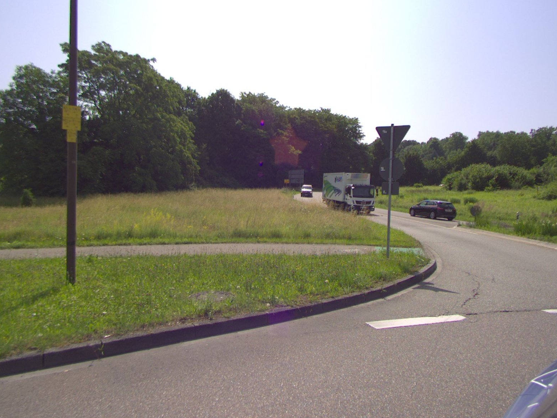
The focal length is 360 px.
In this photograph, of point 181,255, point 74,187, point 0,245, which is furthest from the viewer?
point 74,187

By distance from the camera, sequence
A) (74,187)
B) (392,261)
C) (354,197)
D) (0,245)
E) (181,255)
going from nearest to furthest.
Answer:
(392,261)
(181,255)
(0,245)
(354,197)
(74,187)

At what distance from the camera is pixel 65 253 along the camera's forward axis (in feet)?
31.2

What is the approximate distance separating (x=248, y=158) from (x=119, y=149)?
38.0 m

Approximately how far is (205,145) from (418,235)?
5804 cm

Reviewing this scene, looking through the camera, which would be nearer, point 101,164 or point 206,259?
point 206,259

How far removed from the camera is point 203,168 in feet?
240

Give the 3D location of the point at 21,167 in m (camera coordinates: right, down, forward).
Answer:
(-29.94, -4.68, 39.58)

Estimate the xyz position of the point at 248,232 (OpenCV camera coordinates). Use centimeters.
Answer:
(-121, 88, 1409)

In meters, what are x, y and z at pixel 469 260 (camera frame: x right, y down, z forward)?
(5.34, 1.39, 10.31)

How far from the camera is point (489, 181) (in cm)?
5585

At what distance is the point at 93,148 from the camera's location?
41.8m

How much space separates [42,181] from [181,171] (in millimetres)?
22896

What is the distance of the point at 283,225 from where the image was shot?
54.9ft

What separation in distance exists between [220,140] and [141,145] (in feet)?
114

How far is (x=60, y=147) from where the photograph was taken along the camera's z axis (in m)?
41.3

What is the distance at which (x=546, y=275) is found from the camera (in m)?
8.46

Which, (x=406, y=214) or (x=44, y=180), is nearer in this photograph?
(x=406, y=214)

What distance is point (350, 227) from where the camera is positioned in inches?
570

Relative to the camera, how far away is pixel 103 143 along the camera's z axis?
4735 cm

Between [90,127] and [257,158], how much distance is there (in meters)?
38.9

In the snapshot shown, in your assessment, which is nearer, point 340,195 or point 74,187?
point 340,195

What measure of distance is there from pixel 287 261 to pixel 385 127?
13.6ft
